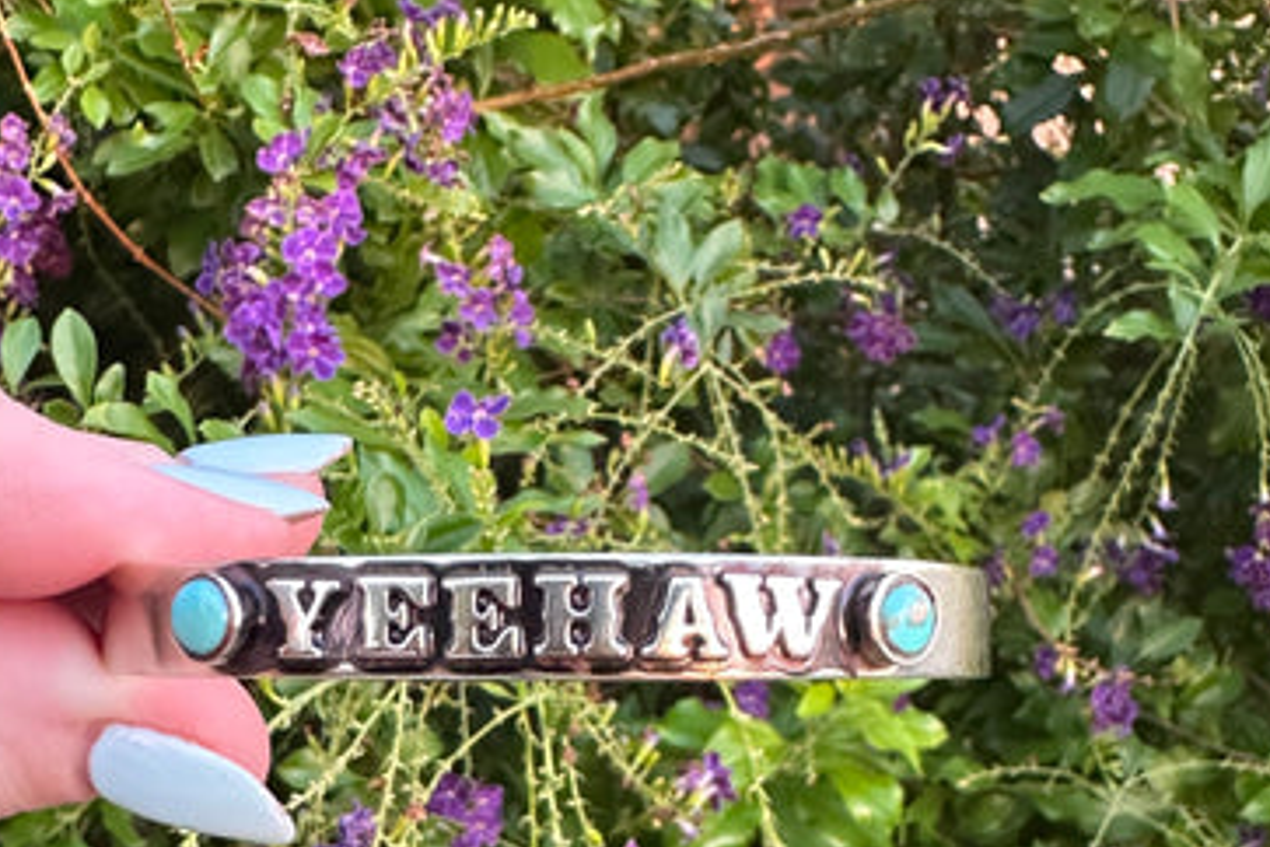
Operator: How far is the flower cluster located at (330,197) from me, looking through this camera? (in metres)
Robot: 0.462 metres or so.
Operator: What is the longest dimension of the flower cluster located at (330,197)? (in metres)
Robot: Maybe 0.062 metres.
